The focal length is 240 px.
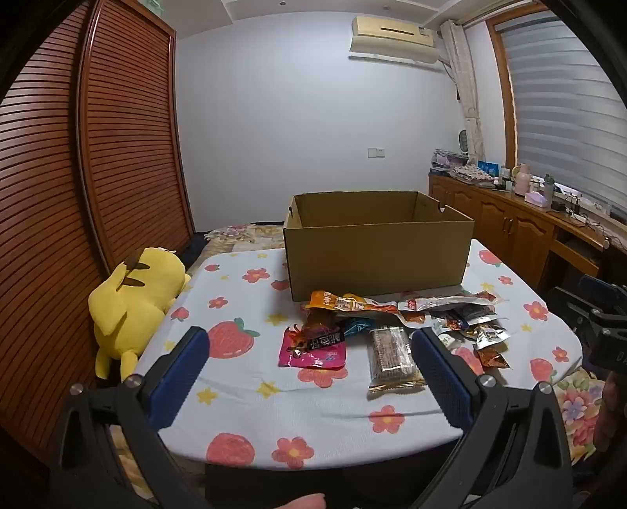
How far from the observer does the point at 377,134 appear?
1.980 m

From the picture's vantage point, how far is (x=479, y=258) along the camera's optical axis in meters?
0.450

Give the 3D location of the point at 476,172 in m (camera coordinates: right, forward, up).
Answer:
(1.398, 1.584, 0.739)

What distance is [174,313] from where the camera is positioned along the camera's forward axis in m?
0.350

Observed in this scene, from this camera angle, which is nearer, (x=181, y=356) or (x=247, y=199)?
(x=181, y=356)

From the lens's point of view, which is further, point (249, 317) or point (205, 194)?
point (205, 194)

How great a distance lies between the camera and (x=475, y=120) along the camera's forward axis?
1.517m

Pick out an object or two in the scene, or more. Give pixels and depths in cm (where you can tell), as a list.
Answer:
- clear-wrapped brown bar (391, 356)
- yellow plush toy (133, 297): 55.0 cm
- table (243, 395): 22.0 cm
- pink packet (314, 349): 27.9 cm
- open cardboard box (376, 250): 34.3 cm
- slatted wooden wardrobe doors (98, 157)

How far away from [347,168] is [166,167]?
1.594 metres

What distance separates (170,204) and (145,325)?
74.7 centimetres

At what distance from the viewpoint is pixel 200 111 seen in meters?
1.761

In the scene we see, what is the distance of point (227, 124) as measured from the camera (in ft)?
6.080

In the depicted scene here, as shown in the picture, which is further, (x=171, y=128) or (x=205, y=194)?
(x=205, y=194)

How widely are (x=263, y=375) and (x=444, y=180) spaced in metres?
2.252

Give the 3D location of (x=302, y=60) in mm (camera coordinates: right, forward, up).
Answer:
(-82, 1620, 1809)

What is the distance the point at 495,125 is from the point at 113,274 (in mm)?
2656

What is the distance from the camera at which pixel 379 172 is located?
7.048 feet

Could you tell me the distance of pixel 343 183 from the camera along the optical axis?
2.183 metres
